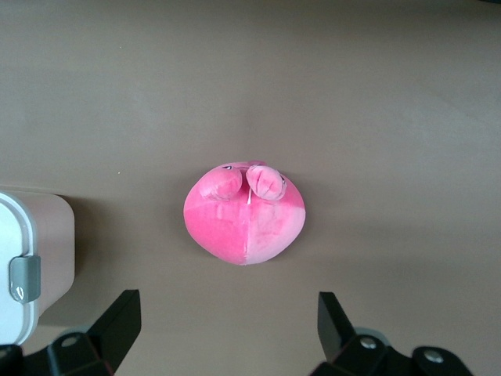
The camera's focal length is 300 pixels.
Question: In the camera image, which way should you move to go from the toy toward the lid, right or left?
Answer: left

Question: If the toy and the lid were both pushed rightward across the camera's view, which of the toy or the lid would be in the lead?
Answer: the toy

